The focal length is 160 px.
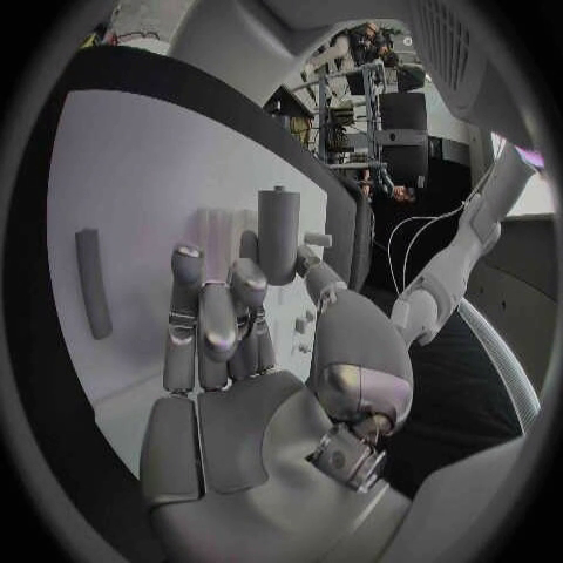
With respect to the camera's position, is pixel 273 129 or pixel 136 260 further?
pixel 273 129

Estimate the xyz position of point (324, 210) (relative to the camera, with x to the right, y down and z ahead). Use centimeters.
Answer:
(10.0, -12.0, 31.4)

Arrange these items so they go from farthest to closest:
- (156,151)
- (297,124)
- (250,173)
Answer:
(297,124) → (250,173) → (156,151)

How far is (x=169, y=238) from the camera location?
0.331ft

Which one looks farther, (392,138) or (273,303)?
(392,138)

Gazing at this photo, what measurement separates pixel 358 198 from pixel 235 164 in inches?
36.59

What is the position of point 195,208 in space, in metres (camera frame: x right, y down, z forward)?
(-0.067, -0.048, 0.113)

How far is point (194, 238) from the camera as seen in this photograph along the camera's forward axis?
0.117m

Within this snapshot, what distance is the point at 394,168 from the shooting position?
797 millimetres

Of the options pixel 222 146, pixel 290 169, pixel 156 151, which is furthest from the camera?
pixel 290 169

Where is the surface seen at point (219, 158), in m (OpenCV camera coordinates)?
(-0.052, -0.089, 0.122)

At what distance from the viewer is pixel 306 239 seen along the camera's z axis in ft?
0.815

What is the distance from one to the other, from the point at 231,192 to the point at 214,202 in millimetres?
21

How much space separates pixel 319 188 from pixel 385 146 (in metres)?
0.955

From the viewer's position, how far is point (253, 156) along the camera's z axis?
15.2 centimetres

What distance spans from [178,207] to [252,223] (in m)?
0.079

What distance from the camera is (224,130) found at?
119 millimetres

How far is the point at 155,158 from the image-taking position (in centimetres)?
8.0

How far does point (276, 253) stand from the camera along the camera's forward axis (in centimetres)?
11.4

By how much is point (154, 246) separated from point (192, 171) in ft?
0.187

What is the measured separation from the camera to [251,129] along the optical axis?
14.2cm

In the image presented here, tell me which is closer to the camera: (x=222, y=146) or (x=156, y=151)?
(x=156, y=151)
